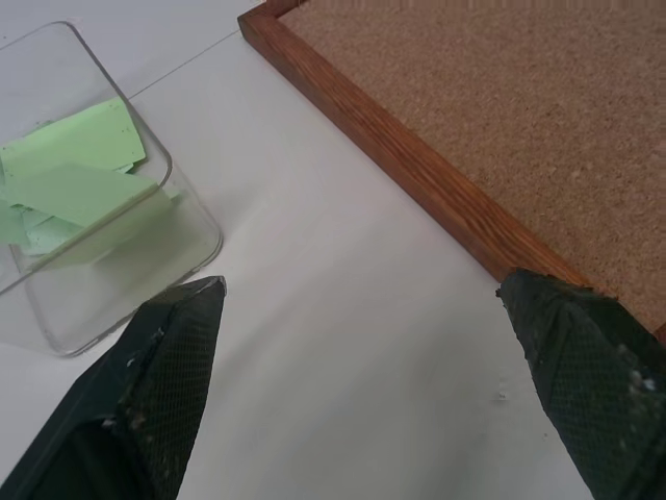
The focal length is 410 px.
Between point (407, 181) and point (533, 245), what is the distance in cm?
6.1

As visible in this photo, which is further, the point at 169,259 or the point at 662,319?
the point at 169,259

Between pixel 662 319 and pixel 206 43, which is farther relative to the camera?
pixel 206 43

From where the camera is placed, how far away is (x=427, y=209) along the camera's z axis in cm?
18.5

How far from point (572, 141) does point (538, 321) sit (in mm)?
135

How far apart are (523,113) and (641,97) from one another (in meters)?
0.053

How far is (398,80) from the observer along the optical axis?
0.694ft

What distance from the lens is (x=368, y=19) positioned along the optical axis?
241 mm

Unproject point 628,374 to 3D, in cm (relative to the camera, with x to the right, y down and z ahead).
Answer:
(4.5, 1.8, 6.1)

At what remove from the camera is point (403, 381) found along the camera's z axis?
161 mm

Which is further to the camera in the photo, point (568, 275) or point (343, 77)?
point (343, 77)

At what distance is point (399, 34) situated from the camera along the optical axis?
23.0 centimetres

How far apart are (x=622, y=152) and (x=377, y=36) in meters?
0.141

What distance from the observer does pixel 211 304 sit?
0.093 m

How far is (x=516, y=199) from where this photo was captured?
0.179 m

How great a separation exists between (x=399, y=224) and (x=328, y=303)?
2.00 inches

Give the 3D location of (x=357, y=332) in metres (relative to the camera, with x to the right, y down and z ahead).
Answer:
(0.010, 0.034, 0.175)

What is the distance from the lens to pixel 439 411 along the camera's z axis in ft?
0.501

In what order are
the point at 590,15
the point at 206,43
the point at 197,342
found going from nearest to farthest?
the point at 197,342 < the point at 590,15 < the point at 206,43

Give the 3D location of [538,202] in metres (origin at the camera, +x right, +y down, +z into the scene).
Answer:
(0.089, -0.022, 0.176)

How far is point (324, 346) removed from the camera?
0.174m

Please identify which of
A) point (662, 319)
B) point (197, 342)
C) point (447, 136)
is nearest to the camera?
point (197, 342)

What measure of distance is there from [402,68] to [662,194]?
5.26 inches
